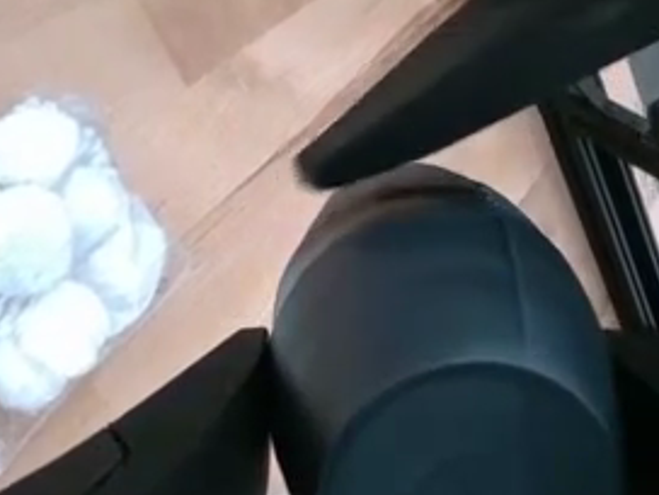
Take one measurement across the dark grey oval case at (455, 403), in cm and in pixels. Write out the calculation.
True size: about 3.7 cm
Edges: (273, 409), (613, 398)
Size in the image = sqrt((613 - 273)^2 + (409 - 398)^2) = 340 px
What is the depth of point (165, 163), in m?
0.31
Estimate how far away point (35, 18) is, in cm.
27.1
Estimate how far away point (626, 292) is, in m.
0.62
